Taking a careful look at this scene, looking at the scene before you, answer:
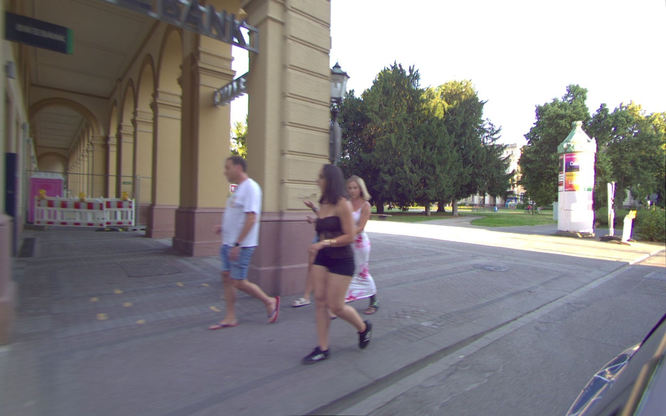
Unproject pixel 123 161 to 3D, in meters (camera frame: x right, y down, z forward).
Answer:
(-9.43, -1.89, 15.86)

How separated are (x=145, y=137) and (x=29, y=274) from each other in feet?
29.6

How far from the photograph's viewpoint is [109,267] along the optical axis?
246 inches

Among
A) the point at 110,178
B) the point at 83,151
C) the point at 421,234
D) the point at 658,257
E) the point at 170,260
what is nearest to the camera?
the point at 170,260

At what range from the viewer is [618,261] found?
8763 millimetres

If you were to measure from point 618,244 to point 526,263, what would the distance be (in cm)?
722

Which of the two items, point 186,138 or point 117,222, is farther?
point 117,222

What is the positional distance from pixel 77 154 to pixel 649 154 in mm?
66814

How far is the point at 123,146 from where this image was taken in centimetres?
1584

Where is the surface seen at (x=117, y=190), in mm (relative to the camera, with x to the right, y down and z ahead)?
(-9851, -600, 16058)

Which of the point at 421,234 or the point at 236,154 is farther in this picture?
the point at 421,234

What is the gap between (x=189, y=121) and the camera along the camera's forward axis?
26.6ft

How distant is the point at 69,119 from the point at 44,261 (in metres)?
23.6

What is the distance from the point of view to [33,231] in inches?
442

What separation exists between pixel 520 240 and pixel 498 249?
3.01 metres

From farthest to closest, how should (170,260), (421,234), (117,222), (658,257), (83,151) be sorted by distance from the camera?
(83,151) → (421,234) → (117,222) → (658,257) → (170,260)

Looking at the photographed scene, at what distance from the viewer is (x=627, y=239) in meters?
13.8

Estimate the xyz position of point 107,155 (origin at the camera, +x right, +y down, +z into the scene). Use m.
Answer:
(-12.24, -2.61, 19.08)

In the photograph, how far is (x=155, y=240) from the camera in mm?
10001

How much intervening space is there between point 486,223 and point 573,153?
7291mm

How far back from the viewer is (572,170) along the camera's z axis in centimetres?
1604

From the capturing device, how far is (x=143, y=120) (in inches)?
528

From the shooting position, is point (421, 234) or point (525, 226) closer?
point (421, 234)
